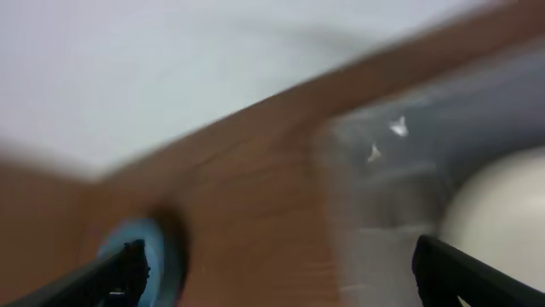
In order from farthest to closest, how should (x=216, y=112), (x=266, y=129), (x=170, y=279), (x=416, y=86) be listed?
(x=216, y=112), (x=266, y=129), (x=170, y=279), (x=416, y=86)

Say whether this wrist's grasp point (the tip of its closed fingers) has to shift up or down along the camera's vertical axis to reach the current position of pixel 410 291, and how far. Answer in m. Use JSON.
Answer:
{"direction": "down", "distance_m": 0.111}

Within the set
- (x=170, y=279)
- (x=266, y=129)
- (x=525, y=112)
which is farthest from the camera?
(x=266, y=129)

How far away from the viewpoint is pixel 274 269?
1.220ft

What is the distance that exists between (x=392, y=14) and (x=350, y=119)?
15.0cm

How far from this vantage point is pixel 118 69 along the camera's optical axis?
406 mm

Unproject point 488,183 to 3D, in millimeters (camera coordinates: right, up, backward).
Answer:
(226, -31, -287)

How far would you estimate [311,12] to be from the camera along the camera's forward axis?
0.353 meters

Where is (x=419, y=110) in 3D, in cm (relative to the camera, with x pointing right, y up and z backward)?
(18.7, 5.6, -35.2)

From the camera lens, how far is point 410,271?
0.969ft

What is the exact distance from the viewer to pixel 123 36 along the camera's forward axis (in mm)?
356

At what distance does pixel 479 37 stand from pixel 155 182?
0.582 metres

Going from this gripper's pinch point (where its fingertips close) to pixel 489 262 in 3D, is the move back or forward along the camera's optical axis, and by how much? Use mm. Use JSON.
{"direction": "forward", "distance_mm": 170}

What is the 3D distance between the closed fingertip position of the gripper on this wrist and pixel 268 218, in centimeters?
31.4

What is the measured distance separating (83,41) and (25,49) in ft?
0.244

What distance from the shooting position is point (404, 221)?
1.034 ft

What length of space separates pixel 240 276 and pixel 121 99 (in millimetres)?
348

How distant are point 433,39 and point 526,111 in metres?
0.149

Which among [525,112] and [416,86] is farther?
[416,86]

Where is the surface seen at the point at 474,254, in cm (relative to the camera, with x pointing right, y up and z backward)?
(20.1, -10.0, -27.3)

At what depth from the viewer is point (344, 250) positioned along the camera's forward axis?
1.106ft

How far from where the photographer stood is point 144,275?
95 mm

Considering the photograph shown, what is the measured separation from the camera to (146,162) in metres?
0.598

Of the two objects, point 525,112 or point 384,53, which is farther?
point 384,53

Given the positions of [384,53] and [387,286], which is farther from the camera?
[384,53]

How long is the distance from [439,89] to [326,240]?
9.47 inches

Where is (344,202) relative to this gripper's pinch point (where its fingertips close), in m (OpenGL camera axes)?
(0.093, -0.029, -0.264)
